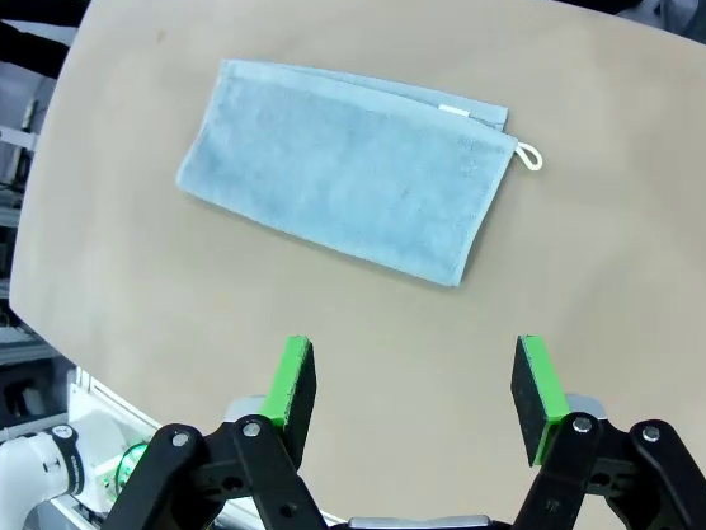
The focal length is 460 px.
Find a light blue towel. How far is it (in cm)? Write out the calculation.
Position in the image: (352, 164)
Edge pixels: (320, 242), (372, 79)
Apparent size = sqrt((372 - 320)^2 + (242 - 79)^2) = 171 px
True size ≈ 18.0 cm
Distance = focal length * true size / apparent size = 460 * 18.0 / 171 = 48.4 cm
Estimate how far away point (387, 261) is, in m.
0.444
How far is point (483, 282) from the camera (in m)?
0.425
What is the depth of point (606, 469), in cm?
10.2
